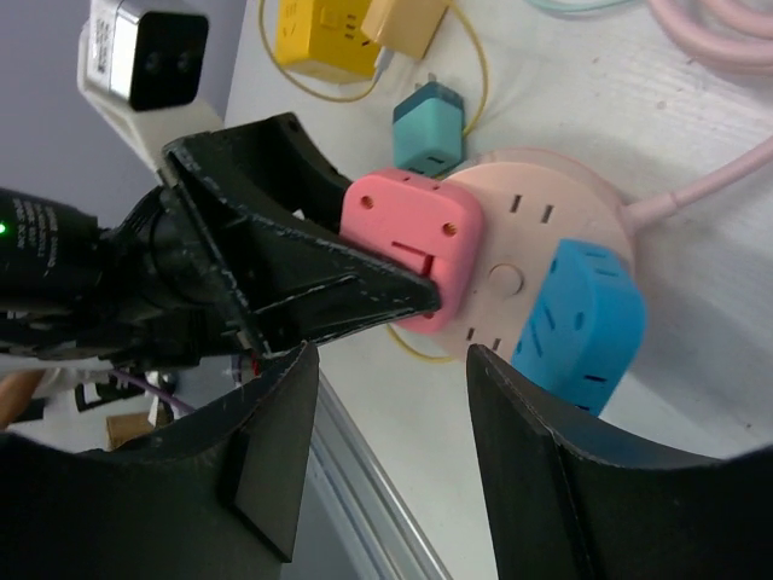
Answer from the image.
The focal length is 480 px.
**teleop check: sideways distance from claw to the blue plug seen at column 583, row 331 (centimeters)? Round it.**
6 cm right.

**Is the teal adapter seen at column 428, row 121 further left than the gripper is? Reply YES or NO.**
NO.

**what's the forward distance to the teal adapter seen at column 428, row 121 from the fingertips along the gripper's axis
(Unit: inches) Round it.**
7 in.

